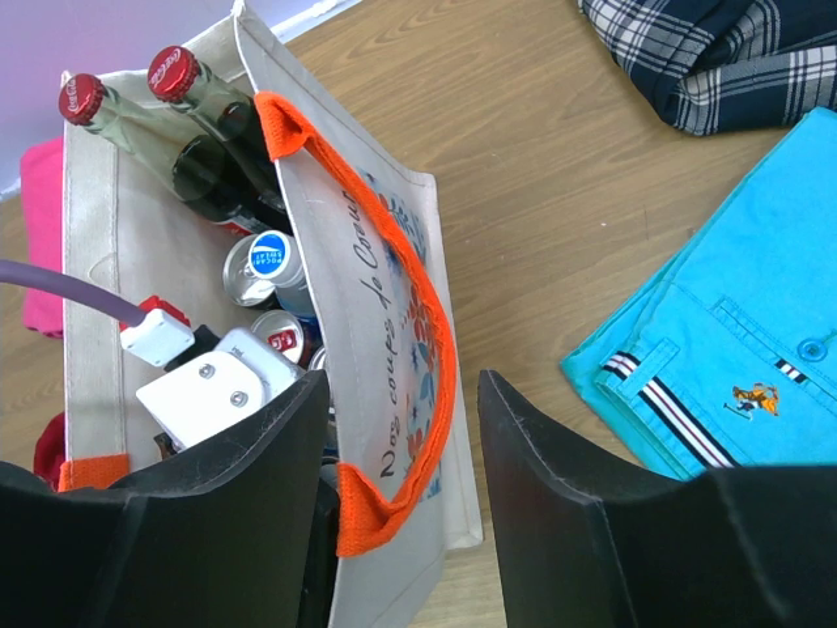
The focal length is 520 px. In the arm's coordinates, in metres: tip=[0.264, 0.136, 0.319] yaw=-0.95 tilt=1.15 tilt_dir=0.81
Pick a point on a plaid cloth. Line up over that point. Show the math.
Plaid cloth: at (716, 66)
Where the gripper would land: (559, 421)
Offset right in the picture ≈ 0.148 m
Offset up in the picture ≈ 0.267 m
Picture right, in the arm's axes = (cos(yaw), sin(yaw)) = (cos(-0.95), sin(-0.95)) = (0.582, -0.813)
Picture up, in the arm's axes = (-sin(yaw), cos(yaw)) = (0.813, 0.582)
Move = offset right · picture right + offset up · picture up = 0.148 · (0.582, -0.813) + 0.267 · (0.813, 0.582) = (0.303, 0.035) m
New position = tip + move = (0.264, 0.136) + (0.303, 0.035) = (0.567, 0.171) m
Length of the move = √(0.303² + 0.035²) = 0.305 m
Lined up before the move (within 0.02 m)? 0.305 ≥ 0.02, so no
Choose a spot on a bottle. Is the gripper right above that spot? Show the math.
Bottle: at (187, 160)
Where the gripper would land: (559, 421)
Offset right in the picture ≈ -0.198 m
Offset up in the picture ≈ 0.169 m
Picture right, in the arm's axes = (cos(yaw), sin(yaw)) = (cos(-0.95), sin(-0.95)) = (0.582, -0.813)
Picture up, in the arm's axes = (-sin(yaw), cos(yaw)) = (0.813, 0.582)
Move = offset right · picture right + offset up · picture up = -0.198 · (0.582, -0.813) + 0.169 · (0.813, 0.582) = (0.022, 0.259) m
New position = tip + move = (0.264, 0.136) + (0.022, 0.259) = (0.286, 0.395) m
Length of the move = √(0.022² + 0.259²) = 0.260 m
Lined up (within 0.02 m)? 0.260 ≥ 0.02, so no
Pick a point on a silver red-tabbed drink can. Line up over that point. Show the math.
Silver red-tabbed drink can: at (249, 291)
Where the gripper would land: (559, 421)
Offset right in the picture ≈ -0.194 m
Offset up in the picture ≈ 0.093 m
Picture right, in the arm's axes = (cos(yaw), sin(yaw)) = (cos(-0.95), sin(-0.95)) = (0.582, -0.813)
Picture up, in the arm's axes = (-sin(yaw), cos(yaw)) = (0.813, 0.582)
Move = offset right · picture right + offset up · picture up = -0.194 · (0.582, -0.813) + 0.093 · (0.813, 0.582) = (-0.037, 0.212) m
New position = tip + move = (0.264, 0.136) + (-0.037, 0.212) = (0.227, 0.348) m
Length of the move = √((-0.037)² + 0.212²) = 0.215 m
Lined up before the move (within 0.02 m)? 0.215 ≥ 0.02, so no
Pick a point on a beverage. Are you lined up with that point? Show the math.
Beverage: at (181, 79)
Where the gripper would land: (559, 421)
Offset right in the picture ≈ -0.122 m
Offset up in the picture ≈ 0.152 m
Picture right, in the arm's axes = (cos(yaw), sin(yaw)) = (cos(-0.95), sin(-0.95)) = (0.582, -0.813)
Picture up, in the arm's axes = (-sin(yaw), cos(yaw)) = (0.813, 0.582)
Move = offset right · picture right + offset up · picture up = -0.122 · (0.582, -0.813) + 0.152 · (0.813, 0.582) = (0.053, 0.188) m
New position = tip + move = (0.264, 0.136) + (0.053, 0.188) = (0.317, 0.324) m
Length of the move = √(0.053² + 0.188²) = 0.195 m
Lined up (within 0.02 m)? 0.195 ≥ 0.02, so no
